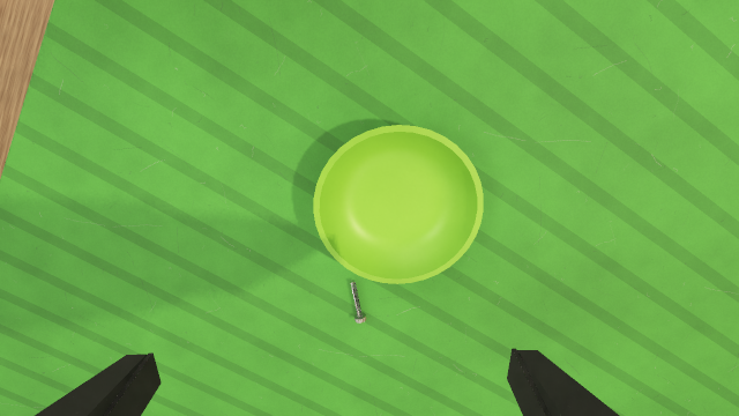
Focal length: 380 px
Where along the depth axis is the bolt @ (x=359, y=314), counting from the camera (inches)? Approximately 8.9 inches.
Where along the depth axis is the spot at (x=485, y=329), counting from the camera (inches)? Approximately 9.3 inches.
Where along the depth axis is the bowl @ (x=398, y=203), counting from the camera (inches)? Approximately 7.9 inches.
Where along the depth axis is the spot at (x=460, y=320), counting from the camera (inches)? Approximately 9.2 inches.
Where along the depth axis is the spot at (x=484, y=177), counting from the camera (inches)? Approximately 7.9 inches.
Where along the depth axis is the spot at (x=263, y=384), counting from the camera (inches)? Approximately 10.0 inches.
